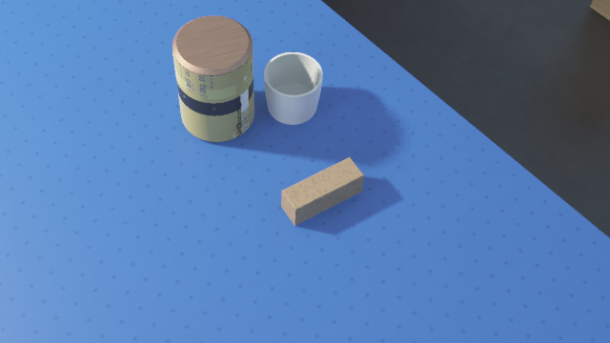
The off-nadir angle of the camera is 34°.
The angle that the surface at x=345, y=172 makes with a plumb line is 90°.
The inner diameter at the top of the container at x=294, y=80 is 53 mm.
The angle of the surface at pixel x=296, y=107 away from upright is 3°.
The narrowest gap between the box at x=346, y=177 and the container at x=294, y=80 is 72 mm.
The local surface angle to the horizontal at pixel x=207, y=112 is 90°.
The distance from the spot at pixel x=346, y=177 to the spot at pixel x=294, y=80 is 143 mm.
